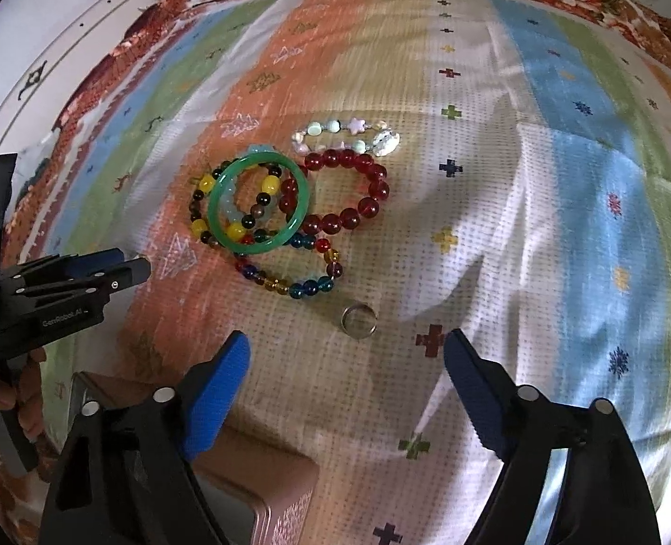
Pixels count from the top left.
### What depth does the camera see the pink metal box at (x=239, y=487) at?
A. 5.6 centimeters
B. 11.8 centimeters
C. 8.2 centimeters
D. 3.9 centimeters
C.

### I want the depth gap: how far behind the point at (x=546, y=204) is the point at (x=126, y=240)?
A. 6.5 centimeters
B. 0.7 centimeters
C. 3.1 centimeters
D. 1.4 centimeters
A.

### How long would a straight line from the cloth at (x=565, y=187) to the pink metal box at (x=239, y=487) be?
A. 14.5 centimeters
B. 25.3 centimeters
B.

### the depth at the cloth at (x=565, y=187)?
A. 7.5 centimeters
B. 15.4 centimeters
B.

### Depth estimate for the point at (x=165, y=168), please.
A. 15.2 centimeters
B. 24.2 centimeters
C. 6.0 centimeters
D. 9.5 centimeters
B.

